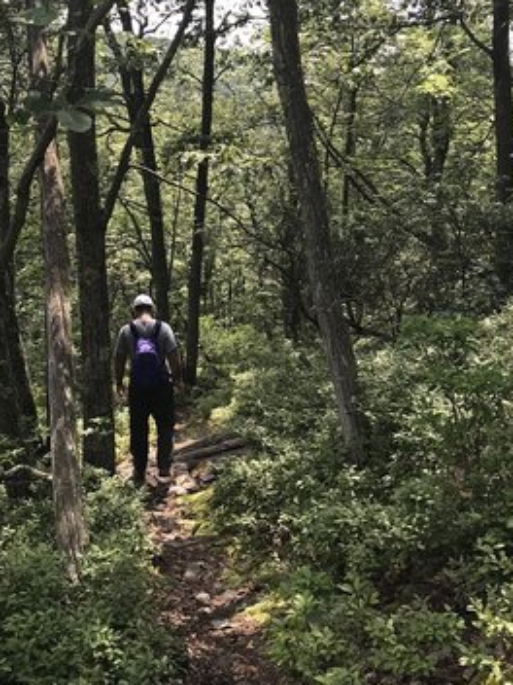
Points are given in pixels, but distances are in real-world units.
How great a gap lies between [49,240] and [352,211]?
8.36 metres

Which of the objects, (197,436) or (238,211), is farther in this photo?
(238,211)

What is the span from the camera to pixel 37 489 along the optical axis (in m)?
7.49

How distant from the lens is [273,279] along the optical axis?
2033 centimetres

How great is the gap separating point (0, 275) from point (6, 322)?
1.41 feet

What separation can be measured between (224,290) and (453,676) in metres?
31.3

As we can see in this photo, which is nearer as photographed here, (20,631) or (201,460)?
(20,631)

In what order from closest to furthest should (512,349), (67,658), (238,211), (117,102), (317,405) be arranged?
(117,102), (67,658), (512,349), (317,405), (238,211)

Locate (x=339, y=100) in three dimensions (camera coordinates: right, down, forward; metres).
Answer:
(1.96, -5.81, 18.66)

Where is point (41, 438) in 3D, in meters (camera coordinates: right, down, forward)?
(-2.00, 0.90, 7.12)

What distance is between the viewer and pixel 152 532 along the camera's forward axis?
318 inches

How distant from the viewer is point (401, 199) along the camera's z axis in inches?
516

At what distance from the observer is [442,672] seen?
4.43 meters

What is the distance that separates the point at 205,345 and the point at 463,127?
904cm

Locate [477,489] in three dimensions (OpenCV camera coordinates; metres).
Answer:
(1.49, 0.99, 5.47)

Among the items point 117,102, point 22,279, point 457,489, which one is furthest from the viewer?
point 22,279

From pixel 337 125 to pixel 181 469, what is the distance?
40.4 feet

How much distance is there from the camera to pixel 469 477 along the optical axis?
555cm

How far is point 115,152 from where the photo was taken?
18.8m

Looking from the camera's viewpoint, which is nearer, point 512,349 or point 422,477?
point 422,477

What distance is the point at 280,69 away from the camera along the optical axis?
678 cm

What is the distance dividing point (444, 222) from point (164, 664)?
31.3 ft

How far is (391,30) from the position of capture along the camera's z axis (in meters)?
13.3
